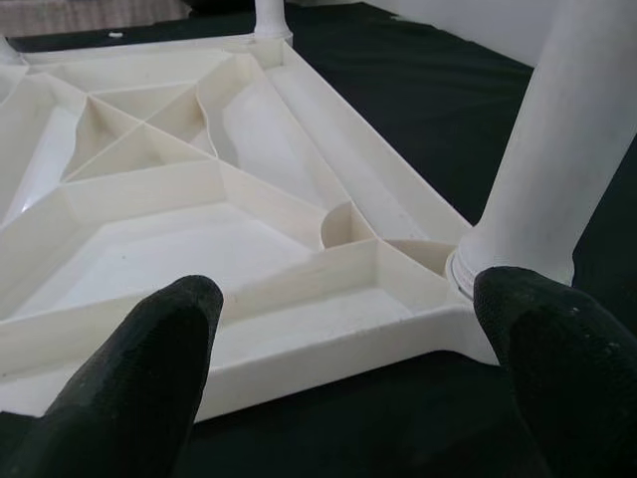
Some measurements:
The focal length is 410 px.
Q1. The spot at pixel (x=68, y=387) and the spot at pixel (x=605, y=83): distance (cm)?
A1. 15.2 cm

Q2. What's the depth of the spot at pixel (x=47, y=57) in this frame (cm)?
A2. 44.2 cm

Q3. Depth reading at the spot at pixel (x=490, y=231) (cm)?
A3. 16.5 cm

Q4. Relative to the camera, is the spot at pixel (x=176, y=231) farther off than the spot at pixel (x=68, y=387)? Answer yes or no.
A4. Yes

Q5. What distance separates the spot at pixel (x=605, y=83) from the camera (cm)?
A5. 11.9 cm

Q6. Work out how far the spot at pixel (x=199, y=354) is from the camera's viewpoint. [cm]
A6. 8.6 cm

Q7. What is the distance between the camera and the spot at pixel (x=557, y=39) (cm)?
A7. 12.2 cm

